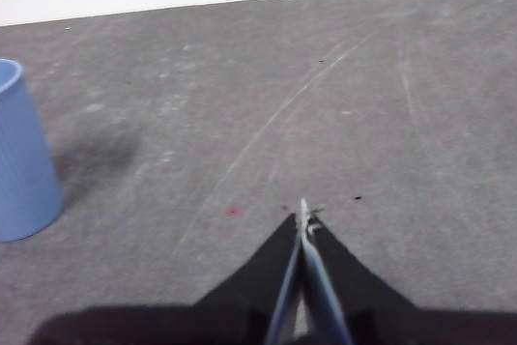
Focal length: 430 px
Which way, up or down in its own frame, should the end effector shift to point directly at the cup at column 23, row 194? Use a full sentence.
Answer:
To aim directly at the cup at column 23, row 194, the end effector must shift, in its own frame, down.
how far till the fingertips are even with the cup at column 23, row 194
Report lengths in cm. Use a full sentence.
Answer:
The forward offset of the cup at column 23, row 194 from the gripper's fingertips along the approach axis is 14.0 cm.
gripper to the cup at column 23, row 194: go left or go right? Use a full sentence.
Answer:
Relative to the end effector, the cup at column 23, row 194 falls on the left.
